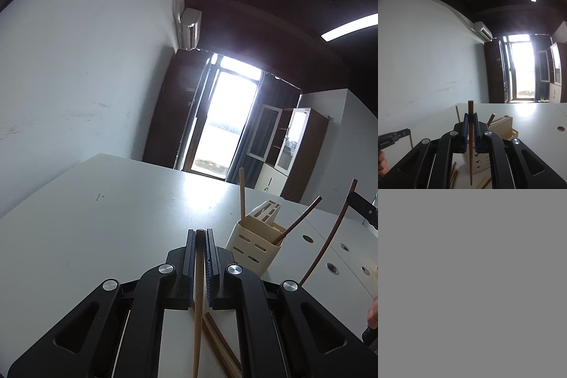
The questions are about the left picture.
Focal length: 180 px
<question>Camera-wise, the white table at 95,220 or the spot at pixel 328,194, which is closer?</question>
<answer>The white table at 95,220.</answer>
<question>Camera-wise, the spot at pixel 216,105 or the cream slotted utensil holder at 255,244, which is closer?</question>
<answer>The cream slotted utensil holder at 255,244.</answer>
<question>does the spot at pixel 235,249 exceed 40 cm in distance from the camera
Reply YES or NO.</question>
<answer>NO.</answer>
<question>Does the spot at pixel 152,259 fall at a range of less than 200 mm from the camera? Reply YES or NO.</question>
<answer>NO.</answer>
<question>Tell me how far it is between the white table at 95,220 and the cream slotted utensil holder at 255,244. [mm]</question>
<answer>398 mm.</answer>
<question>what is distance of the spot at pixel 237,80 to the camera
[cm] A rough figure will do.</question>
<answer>286 cm.</answer>
